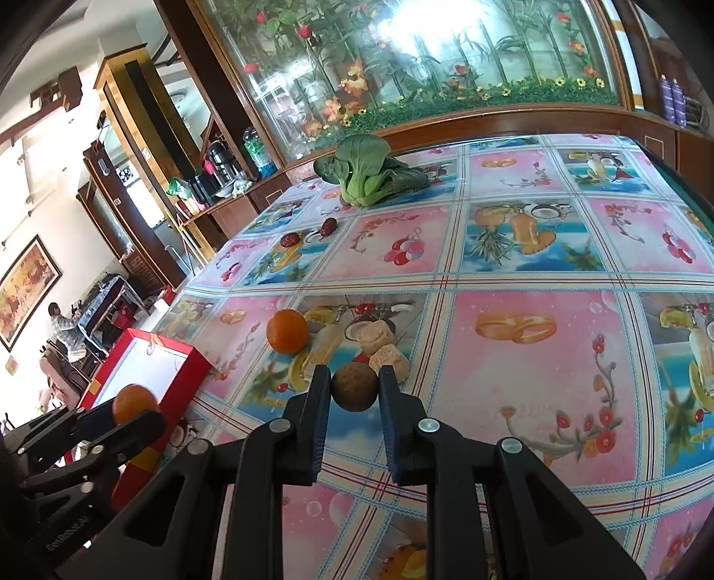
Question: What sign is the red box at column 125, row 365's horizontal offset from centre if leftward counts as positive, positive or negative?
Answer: Positive

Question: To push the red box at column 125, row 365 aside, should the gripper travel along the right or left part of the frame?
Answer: Left

